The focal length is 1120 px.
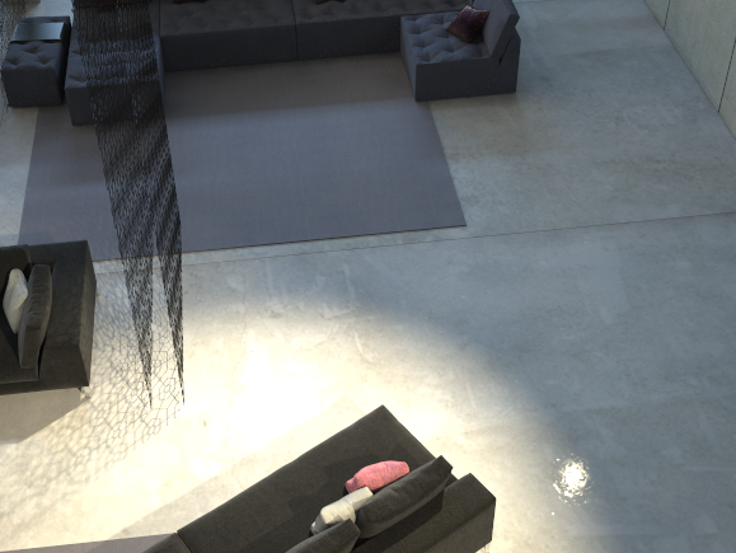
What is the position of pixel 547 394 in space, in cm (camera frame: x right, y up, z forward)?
(122, -80, 783)

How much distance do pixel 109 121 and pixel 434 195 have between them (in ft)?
11.2

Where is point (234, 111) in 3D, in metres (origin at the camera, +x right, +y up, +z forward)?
(-1.24, 1.53, 10.19)

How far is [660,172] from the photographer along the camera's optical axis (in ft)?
31.3

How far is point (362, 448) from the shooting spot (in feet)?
22.9

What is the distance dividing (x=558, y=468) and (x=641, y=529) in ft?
2.04

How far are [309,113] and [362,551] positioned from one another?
490cm

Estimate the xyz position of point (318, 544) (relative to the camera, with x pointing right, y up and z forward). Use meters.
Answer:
(-0.27, -1.42, 6.12)

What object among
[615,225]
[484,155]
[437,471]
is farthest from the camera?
[484,155]

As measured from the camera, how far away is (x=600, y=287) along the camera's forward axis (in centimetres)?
857

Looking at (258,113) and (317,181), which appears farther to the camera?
(258,113)

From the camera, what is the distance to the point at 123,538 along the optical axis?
6999mm

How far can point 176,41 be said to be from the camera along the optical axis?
10.4 metres

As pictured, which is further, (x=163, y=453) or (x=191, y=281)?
(x=191, y=281)

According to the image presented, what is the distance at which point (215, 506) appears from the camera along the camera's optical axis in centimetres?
718

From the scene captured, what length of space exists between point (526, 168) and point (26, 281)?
14.1 ft

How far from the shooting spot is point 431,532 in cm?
640

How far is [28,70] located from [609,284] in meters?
5.48

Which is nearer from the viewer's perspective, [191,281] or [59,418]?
[59,418]

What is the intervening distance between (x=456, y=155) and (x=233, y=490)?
3.81 meters

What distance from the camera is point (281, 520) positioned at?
261 inches

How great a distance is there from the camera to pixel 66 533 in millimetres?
7033

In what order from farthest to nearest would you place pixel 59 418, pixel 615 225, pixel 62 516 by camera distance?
pixel 615 225
pixel 59 418
pixel 62 516
